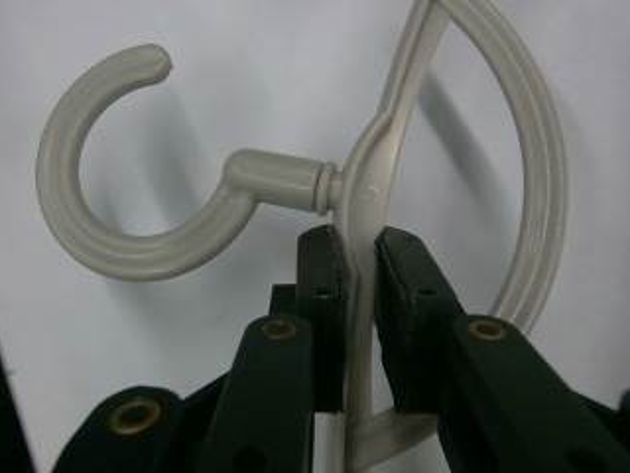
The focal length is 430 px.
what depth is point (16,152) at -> Approx. 15.5cm
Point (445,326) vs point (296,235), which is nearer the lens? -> Point (445,326)
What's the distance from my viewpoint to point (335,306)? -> Approx. 7.3cm
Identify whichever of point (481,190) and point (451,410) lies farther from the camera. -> Point (481,190)
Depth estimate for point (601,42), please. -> Approx. 13.7cm
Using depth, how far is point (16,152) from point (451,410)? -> Approx. 16.7cm
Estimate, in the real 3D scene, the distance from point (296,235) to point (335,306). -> Approx. 6.6cm
